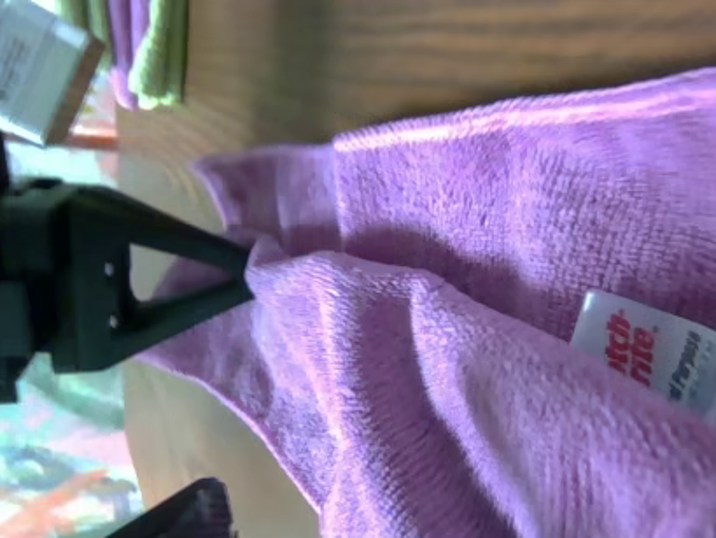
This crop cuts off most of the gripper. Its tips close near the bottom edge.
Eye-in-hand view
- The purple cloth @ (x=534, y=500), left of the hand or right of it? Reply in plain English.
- In the photo, the purple cloth @ (x=534, y=500) is found to the right of the gripper.
